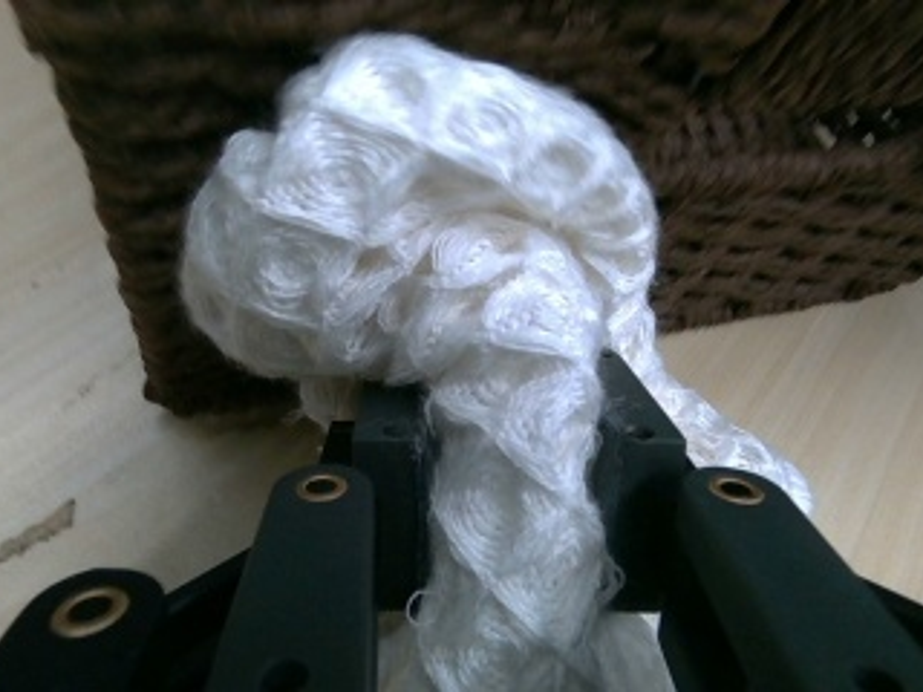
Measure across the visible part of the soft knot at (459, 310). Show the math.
Physical size ≈ 6.0 cm
Edge pixels: (304, 74), (601, 524)
Size in the image = √((601 − 304)² + (524 − 74)²) = 539 px
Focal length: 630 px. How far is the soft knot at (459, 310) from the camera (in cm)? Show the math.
Distance = focal length × physical size / size in the image = 630 × 6.0 / 539 = 7.0 cm
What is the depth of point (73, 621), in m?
0.056
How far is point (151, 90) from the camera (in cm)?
7.2
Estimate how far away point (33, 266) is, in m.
0.165
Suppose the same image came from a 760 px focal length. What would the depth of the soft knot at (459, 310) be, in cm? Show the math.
Distance = focal length × physical size / size in the image = 760 × 6.0 / 539 = 8.5 cm
